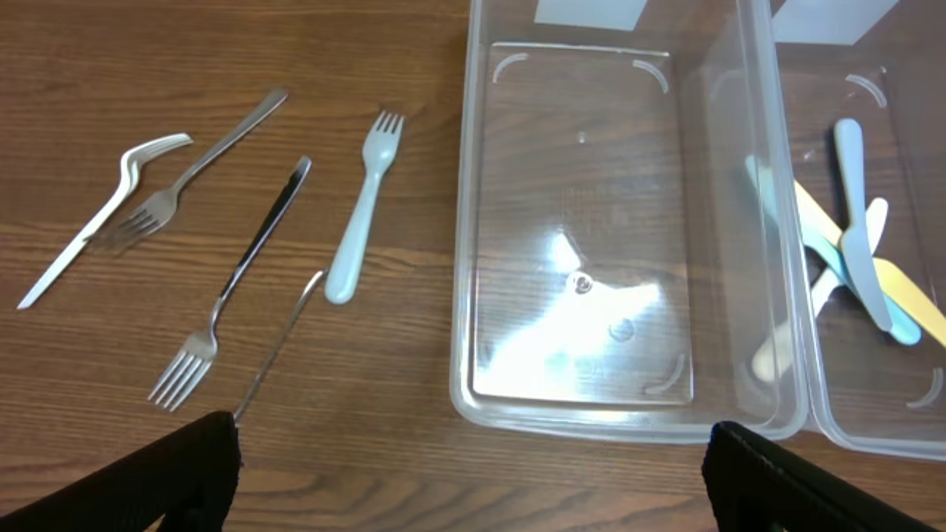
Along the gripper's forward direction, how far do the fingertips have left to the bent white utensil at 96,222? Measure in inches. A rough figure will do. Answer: 10
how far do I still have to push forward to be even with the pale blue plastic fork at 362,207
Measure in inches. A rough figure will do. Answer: 11
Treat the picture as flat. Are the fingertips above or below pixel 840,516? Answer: above
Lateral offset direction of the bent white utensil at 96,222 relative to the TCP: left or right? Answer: left
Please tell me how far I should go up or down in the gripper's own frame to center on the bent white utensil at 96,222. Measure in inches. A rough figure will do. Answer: down by 2
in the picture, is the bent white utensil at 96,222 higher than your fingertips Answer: yes
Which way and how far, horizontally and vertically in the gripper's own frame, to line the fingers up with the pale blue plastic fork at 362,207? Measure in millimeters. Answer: left by 85 / down by 47
